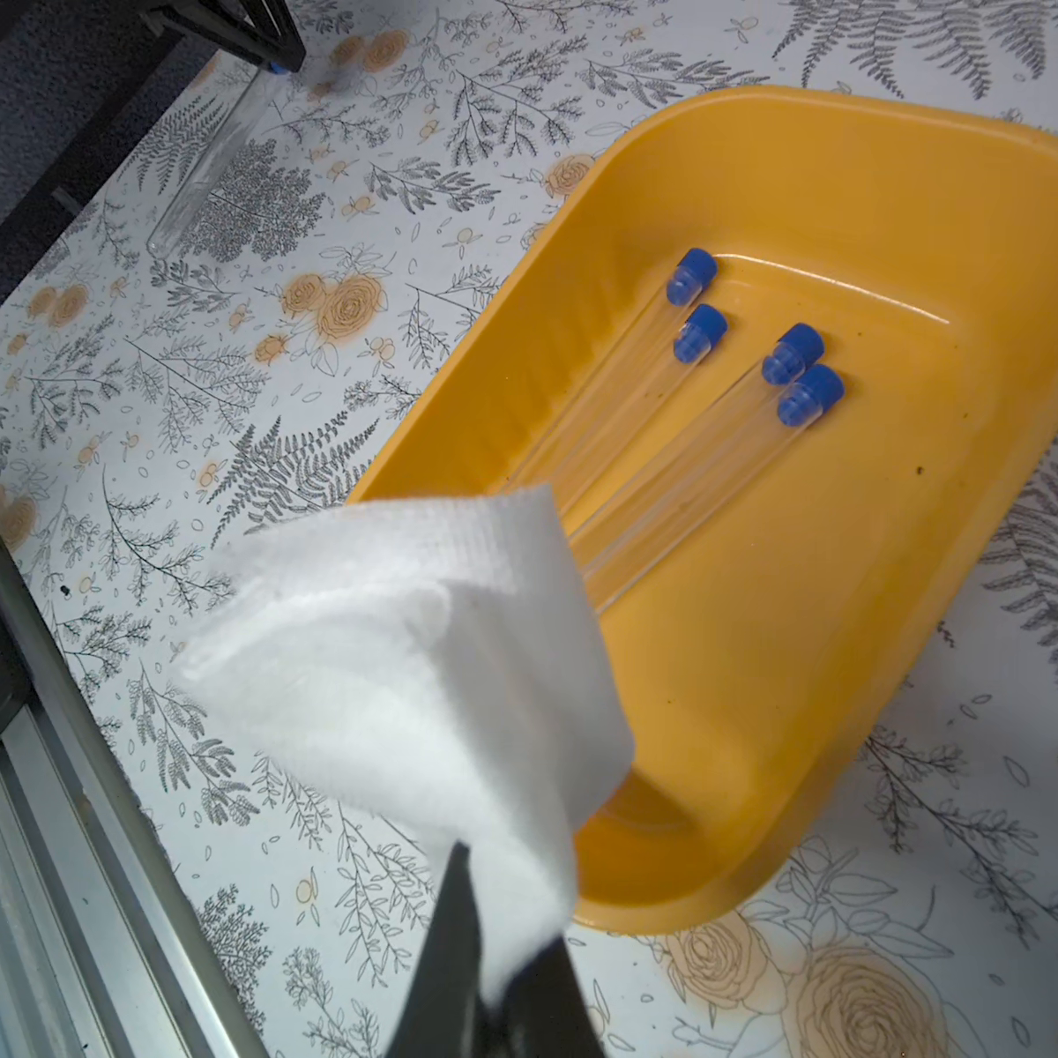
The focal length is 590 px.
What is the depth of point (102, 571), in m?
0.35
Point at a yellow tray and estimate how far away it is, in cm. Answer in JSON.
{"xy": [937, 233], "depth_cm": 20.3}
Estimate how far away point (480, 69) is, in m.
0.38
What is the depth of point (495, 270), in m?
0.32
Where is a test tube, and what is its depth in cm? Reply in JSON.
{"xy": [690, 479], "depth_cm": 23.6}
